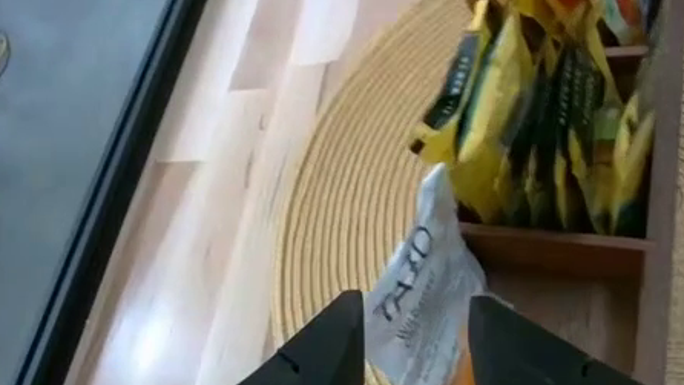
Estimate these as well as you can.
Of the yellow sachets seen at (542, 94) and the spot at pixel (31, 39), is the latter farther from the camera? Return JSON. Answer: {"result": true}
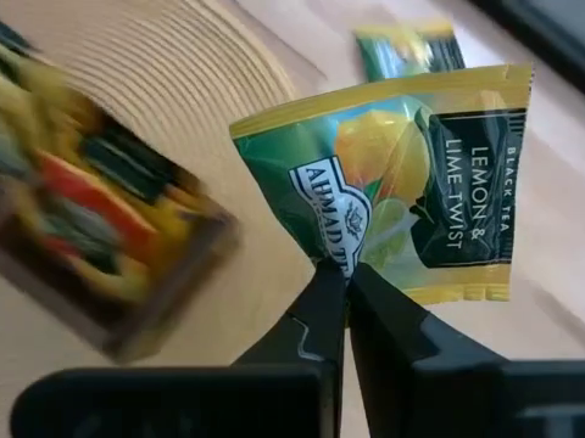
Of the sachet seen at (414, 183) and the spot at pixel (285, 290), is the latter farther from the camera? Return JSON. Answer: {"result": true}
